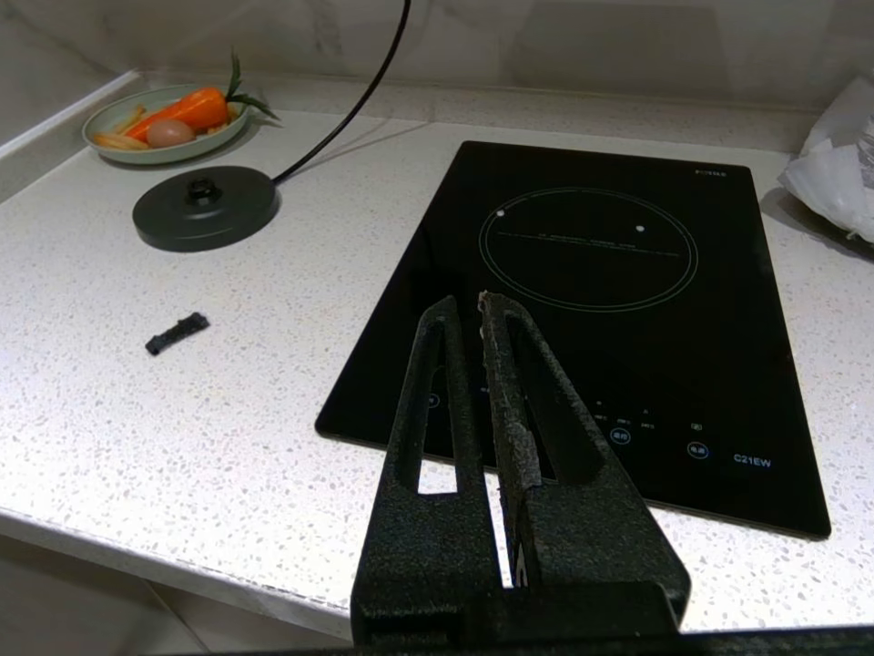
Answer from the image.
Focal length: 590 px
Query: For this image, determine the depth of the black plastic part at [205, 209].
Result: 57.3 centimeters
